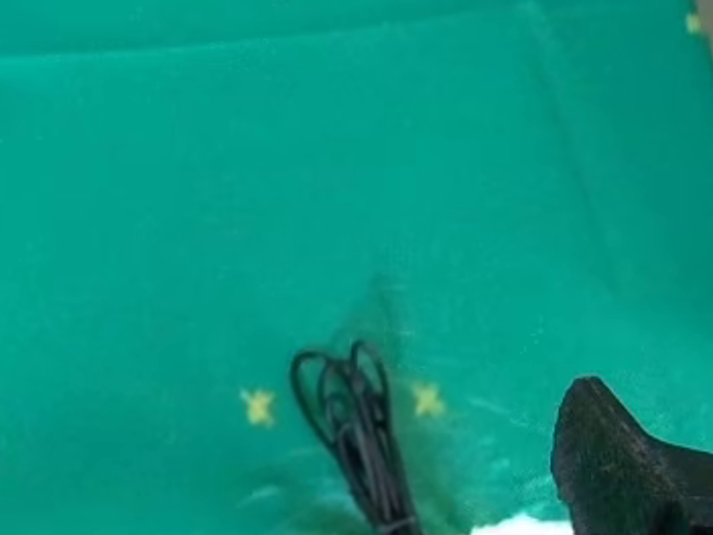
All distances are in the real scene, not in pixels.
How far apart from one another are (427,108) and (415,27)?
4.4cm

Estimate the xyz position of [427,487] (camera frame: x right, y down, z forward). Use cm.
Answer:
(2.6, 8.4, 34.2)

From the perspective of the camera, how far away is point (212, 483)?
324 millimetres

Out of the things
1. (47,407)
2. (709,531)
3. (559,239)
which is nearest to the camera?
(709,531)

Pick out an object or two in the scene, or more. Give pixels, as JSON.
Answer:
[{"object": "thin USB cable", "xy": [386, 503]}]

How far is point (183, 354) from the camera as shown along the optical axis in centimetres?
34.2

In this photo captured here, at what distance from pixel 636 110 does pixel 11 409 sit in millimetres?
307

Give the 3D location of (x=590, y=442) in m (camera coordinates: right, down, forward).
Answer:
(0.035, 0.027, 0.140)

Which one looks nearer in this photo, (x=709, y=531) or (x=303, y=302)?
(x=709, y=531)

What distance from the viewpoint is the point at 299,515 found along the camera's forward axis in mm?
326

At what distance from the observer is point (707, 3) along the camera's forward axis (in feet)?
1.505

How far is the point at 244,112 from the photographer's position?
393 millimetres

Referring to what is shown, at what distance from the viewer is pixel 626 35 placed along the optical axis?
45.3 centimetres

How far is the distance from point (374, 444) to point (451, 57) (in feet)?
0.613

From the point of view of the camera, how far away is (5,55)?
1.244 feet

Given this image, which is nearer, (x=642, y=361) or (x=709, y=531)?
(x=709, y=531)

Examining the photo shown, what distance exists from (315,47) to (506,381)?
0.172m

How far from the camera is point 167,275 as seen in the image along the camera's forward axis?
0.354 m
